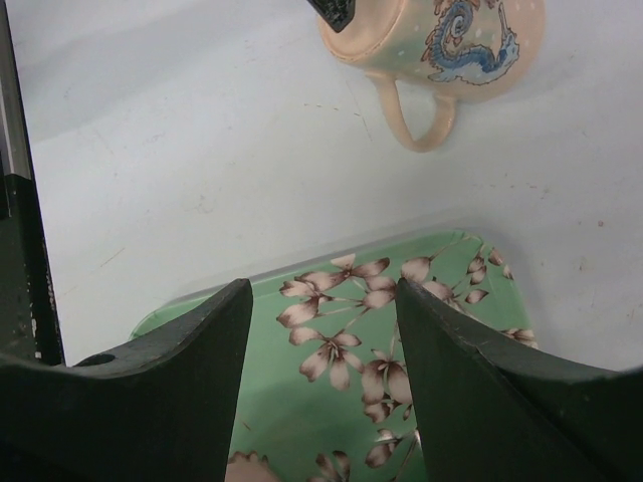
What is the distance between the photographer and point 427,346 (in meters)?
0.106

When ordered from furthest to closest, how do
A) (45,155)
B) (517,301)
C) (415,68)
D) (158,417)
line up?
(45,155) > (517,301) > (415,68) > (158,417)

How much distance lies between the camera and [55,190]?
366mm

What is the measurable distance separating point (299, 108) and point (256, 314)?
18.4cm

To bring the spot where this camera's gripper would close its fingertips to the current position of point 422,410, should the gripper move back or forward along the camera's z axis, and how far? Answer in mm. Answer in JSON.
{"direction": "back", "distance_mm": 36}

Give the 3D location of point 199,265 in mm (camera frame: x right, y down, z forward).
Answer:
(-108, 19, 335)

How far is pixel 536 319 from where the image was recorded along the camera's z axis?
0.967 ft

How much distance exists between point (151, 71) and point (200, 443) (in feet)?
1.260

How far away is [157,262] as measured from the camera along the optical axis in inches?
13.39

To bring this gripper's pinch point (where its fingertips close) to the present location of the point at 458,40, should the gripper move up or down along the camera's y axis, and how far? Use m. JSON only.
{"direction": "up", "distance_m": 0.136}

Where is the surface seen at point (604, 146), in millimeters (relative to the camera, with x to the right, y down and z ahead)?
(223, -78, 312)

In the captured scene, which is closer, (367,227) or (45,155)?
(367,227)

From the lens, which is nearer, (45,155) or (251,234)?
(251,234)

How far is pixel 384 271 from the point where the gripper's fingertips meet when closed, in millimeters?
169

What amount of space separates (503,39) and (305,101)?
166mm

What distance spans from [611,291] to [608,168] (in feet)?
0.321

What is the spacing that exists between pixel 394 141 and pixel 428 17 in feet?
0.437

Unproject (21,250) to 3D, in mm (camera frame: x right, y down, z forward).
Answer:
(-279, 7, 357)

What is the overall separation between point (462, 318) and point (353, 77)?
29.9 cm

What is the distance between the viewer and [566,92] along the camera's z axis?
0.323m

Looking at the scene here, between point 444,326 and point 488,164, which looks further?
point 488,164

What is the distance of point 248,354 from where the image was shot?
1.023 feet

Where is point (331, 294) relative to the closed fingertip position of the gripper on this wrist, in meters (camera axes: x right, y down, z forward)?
(0.005, 0.024, 0.163)

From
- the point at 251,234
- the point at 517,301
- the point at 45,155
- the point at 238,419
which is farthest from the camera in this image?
the point at 45,155

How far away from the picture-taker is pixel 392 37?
0.204m

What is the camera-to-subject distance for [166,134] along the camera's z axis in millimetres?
363

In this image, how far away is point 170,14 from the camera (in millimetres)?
387
